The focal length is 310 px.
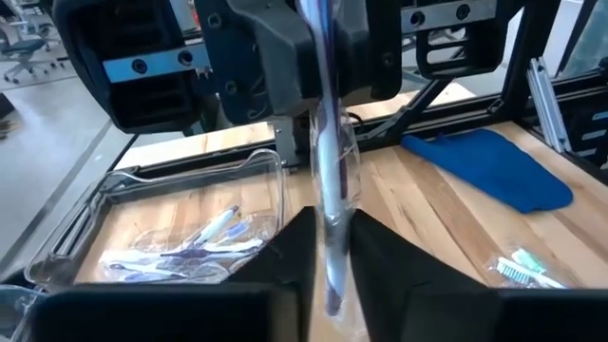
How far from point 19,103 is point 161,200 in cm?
467.1

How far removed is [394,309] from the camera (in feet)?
0.214

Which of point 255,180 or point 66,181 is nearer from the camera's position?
point 255,180

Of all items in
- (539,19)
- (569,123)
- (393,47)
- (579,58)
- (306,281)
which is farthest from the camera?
(579,58)

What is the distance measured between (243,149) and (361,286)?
1.659 feet

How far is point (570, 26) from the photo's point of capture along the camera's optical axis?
2043 millimetres

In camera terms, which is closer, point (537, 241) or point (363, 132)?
point (537, 241)

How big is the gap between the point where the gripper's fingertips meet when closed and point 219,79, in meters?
0.075

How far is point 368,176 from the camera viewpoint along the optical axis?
49.5 centimetres

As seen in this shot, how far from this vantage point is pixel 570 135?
569 millimetres

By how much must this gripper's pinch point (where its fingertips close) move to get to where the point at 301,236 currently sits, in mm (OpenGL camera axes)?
(-11, 3, 28)

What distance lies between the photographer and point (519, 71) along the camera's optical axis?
494 mm

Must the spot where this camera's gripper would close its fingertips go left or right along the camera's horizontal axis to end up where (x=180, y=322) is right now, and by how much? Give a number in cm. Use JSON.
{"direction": "left", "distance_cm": 2.5}

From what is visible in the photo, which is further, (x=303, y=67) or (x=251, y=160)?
(x=251, y=160)

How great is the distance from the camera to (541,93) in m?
0.480

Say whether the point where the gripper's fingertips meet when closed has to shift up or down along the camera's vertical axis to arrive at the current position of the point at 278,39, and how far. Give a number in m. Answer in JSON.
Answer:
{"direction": "up", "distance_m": 0.053}

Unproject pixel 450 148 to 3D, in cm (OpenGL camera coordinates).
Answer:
(23.9, 4.1, -50.6)

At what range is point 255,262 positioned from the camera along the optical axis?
0.223ft

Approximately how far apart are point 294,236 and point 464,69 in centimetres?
13.0

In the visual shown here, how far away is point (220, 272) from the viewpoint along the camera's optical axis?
36.5 centimetres

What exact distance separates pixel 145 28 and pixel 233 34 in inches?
1.70

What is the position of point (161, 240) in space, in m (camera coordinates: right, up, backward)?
(-0.211, -0.097, -0.444)

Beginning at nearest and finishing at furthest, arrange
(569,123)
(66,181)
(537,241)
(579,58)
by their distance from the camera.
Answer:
(537,241), (569,123), (579,58), (66,181)

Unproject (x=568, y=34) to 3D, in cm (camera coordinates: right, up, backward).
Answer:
(177.8, 94.3, -206.3)

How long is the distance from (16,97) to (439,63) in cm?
536.1

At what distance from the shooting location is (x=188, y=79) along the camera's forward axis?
0.468ft

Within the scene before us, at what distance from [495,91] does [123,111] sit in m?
0.654
